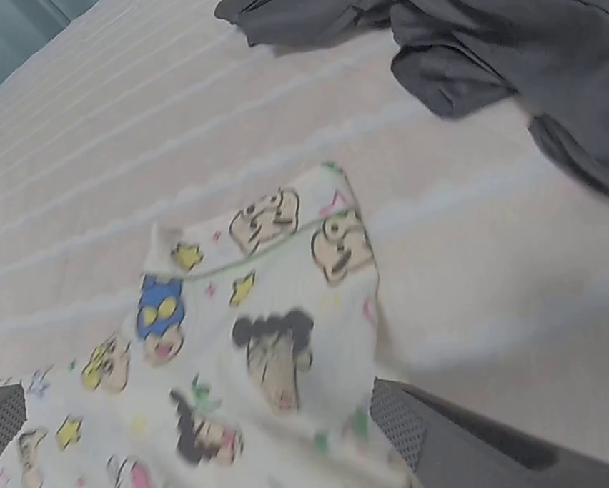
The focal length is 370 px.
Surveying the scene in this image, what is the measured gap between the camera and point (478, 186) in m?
0.209

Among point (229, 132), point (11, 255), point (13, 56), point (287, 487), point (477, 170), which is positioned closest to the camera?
point (287, 487)

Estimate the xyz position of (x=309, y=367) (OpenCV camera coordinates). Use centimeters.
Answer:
(0.4, 5.9, 18.1)

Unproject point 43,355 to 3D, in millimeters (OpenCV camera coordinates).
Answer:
(-214, 103, 260)

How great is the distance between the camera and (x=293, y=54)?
12.97 inches

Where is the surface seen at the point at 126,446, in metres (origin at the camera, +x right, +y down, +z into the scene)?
(-0.100, 0.127, 0.196)

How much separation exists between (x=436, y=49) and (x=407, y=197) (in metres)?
0.116

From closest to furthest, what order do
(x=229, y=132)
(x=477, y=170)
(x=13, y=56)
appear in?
(x=477, y=170) < (x=229, y=132) < (x=13, y=56)

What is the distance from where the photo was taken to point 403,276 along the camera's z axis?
7.92 inches

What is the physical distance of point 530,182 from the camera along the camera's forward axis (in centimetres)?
19.9

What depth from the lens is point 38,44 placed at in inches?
42.23

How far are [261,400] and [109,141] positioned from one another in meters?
0.357

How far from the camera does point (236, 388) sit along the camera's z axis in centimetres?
18.8

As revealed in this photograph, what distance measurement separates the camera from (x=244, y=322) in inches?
8.17

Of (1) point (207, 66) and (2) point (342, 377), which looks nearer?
(2) point (342, 377)

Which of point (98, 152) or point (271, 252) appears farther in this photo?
point (98, 152)

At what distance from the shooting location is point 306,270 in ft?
0.703

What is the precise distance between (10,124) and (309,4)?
0.741m

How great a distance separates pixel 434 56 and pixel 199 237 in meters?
0.211

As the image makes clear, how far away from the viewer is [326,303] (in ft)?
0.659

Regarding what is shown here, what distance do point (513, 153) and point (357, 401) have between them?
160 millimetres

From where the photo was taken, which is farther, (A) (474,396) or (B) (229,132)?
(B) (229,132)

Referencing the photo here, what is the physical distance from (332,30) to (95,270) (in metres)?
0.295
